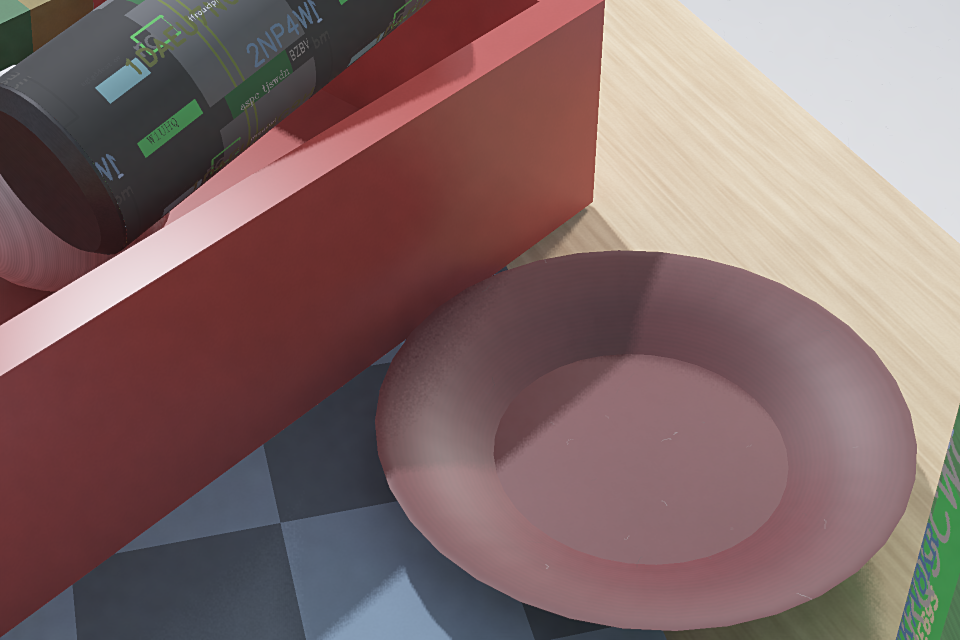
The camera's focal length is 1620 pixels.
* **line length the plate at (646, 440) to the spot at (105, 21):** 0.180 m
* **closer one (the spot at (179, 212), the spot at (856, 433)):** the spot at (856, 433)
* **the plate at (646, 440) range from camera:** 0.443 m
